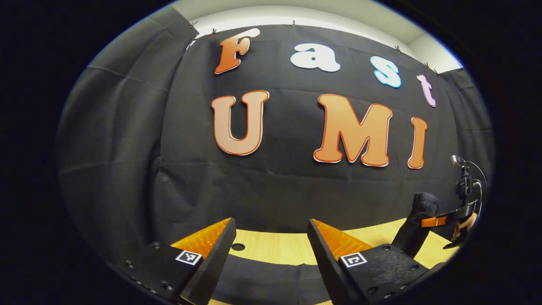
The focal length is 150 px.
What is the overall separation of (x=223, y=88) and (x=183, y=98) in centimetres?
20.1

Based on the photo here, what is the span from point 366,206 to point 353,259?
26.76 inches

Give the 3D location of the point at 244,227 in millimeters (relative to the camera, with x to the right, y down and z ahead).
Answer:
(-136, 419, 635)

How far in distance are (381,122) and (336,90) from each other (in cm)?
24.8

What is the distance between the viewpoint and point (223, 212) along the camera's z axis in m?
0.631

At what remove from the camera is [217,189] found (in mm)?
626

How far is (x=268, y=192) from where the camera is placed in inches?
23.69

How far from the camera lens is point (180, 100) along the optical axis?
22.70 inches

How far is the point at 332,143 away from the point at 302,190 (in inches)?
10.07

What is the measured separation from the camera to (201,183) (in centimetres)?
62.3

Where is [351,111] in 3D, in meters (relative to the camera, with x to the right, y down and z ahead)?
(0.332, -0.196, 0.524)

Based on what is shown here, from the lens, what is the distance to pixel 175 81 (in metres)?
0.564

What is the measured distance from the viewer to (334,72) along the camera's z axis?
52.5 cm

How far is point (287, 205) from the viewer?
1.959ft

